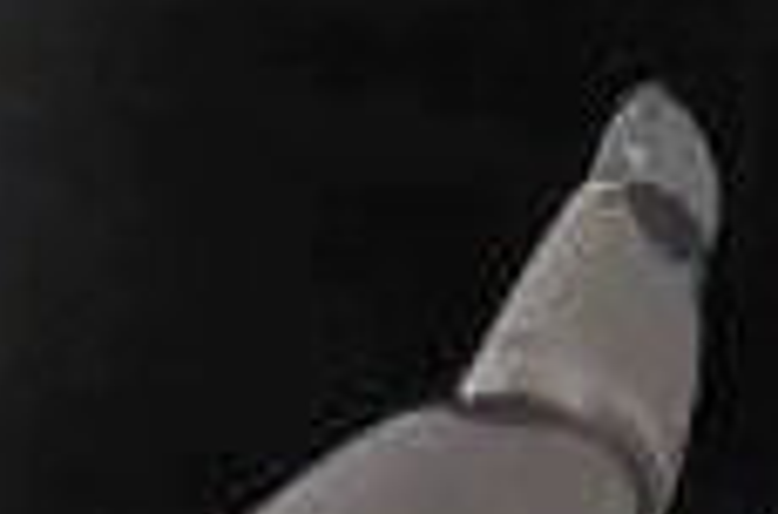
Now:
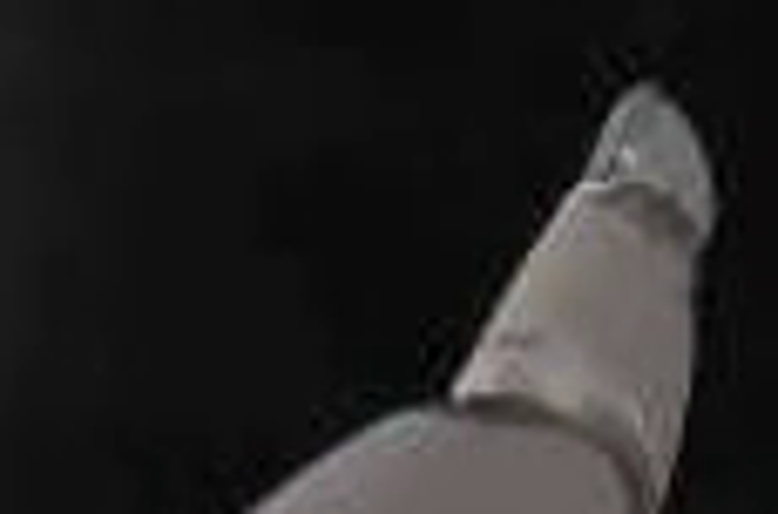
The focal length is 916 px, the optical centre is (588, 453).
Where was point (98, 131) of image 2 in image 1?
[175, 169]
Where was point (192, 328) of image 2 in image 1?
[277, 365]
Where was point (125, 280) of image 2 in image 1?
[207, 318]
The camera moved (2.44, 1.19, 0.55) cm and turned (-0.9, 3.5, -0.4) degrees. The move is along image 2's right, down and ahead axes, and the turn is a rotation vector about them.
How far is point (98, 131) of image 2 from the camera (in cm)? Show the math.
In image 1: (175, 169)
Lens distortion: too large to triangulate
Depth ~ 85.8 cm
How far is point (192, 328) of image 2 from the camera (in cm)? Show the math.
In image 1: (277, 365)
Lens distortion: too large to triangulate
Depth ~ 75.1 cm
